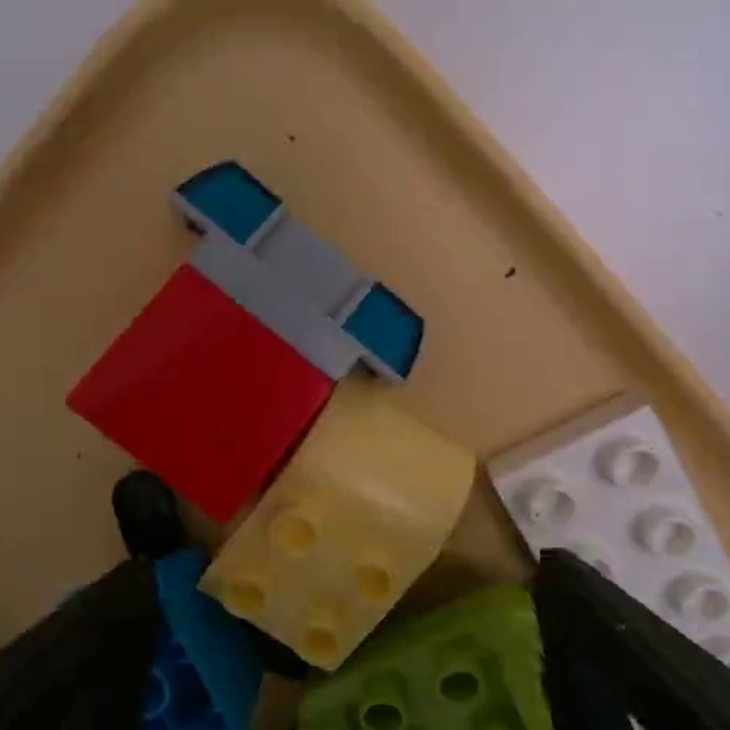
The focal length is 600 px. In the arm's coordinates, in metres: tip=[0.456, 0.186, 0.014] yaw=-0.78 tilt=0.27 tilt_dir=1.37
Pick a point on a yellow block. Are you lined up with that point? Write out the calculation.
Yellow block: pixel (355, 508)
Going straight down, the gripper lands at: (358, 548)
Gap right in the picture ≈ 0.000 m
Gap up in the picture ≈ 0.007 m
Picture right, in the arm's axes = (cos(yaw), sin(yaw)) = (cos(-0.78), sin(-0.78)) = (0.711, -0.703)
Picture up, in the arm's axes = (-sin(yaw), cos(yaw)) = (0.703, 0.711)
Move = gap right · picture right + gap up · picture up = 0.000 · (0.711, -0.703) + 0.007 · (0.703, 0.711) = (0.005, 0.005) m
Target = tip + move = (0.456, 0.186) + (0.005, 0.005) = (0.461, 0.191) m
Length of the move = √(0.005² + 0.005²) = 0.007 m
Lined up (within 0.02 m)? 0.007 < 0.02, so yes
